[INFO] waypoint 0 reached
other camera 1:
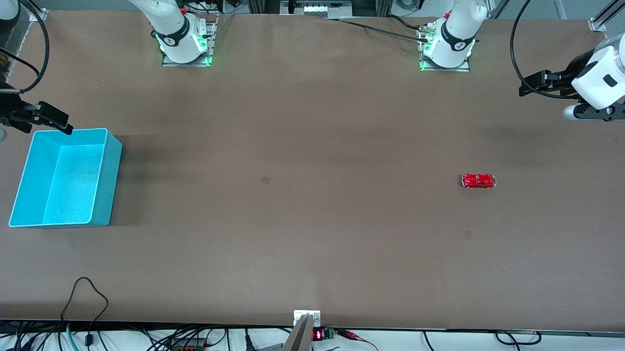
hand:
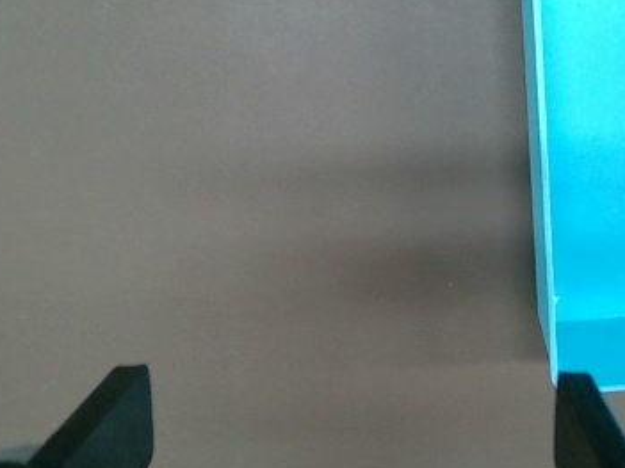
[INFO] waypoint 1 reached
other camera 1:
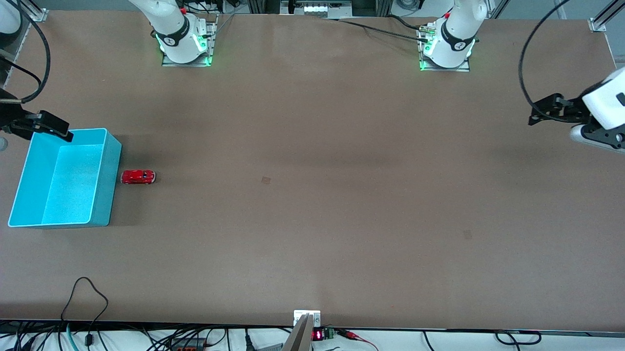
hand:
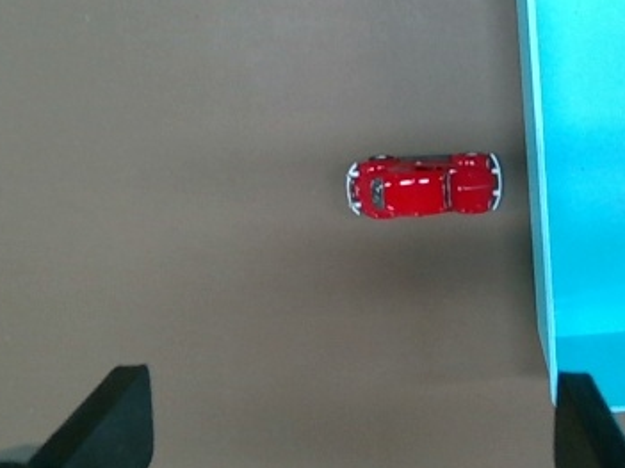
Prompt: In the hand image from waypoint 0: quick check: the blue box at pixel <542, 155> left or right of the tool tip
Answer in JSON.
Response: {"estimate": "right"}

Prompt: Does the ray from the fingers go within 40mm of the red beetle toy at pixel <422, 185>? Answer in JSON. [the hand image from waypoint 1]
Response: {"estimate": true}

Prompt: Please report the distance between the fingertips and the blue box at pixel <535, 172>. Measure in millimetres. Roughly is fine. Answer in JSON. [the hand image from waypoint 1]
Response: {"estimate_mm": 331}

